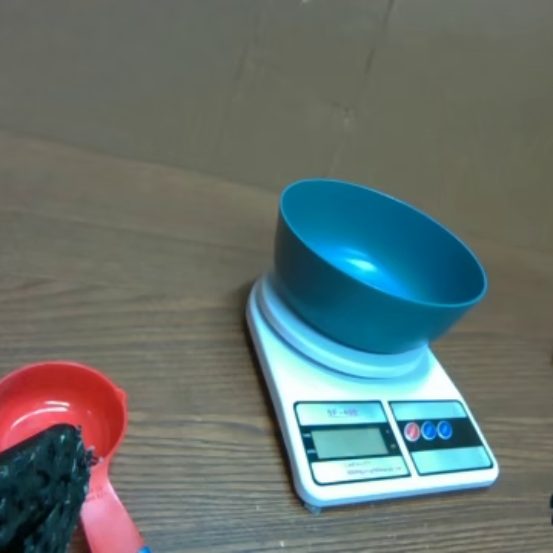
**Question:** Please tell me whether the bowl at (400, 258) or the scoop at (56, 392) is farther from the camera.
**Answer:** The bowl.

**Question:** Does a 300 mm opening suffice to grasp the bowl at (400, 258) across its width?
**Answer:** Yes.

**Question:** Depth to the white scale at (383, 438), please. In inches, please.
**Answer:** 12.8 in.

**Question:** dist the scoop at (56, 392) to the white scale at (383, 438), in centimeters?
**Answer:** 19.4 cm.

